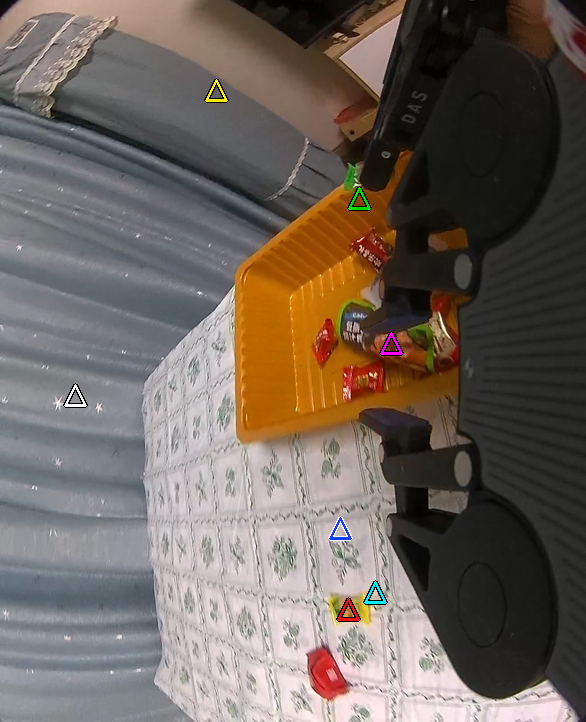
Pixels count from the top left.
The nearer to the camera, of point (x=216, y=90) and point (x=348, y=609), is point (x=348, y=609).
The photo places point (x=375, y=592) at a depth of 0.246 metres.
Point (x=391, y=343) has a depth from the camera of 0.241 metres.
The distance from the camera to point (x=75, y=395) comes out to 0.665 metres.
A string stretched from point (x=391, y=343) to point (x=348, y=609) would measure 0.247 metres.
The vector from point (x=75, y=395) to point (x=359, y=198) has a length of 0.706 metres.
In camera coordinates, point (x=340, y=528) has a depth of 0.293 metres.
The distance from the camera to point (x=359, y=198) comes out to 0.284 metres.
